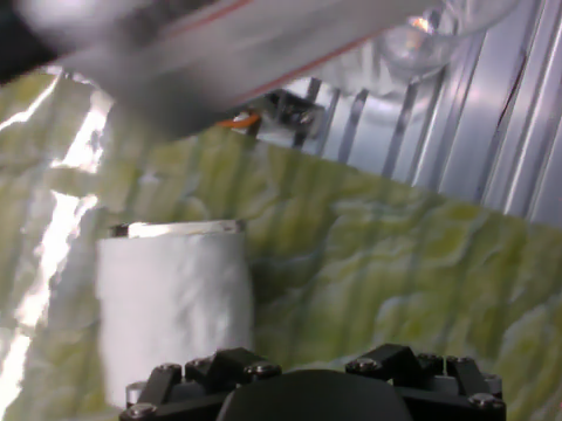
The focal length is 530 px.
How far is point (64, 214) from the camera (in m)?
0.439
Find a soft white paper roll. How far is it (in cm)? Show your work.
Position in the image: (172, 282)
Edges: (101, 324), (252, 311)
Apparent size = √((252 - 101)² + (324 - 311)²) = 152 px
Actual size ≈ 9.6 cm
Distance from the camera = focal length × actual size / apparent size = 530 × 9.6 / 152 = 33.5 cm
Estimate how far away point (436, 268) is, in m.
0.441
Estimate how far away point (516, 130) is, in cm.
44.4
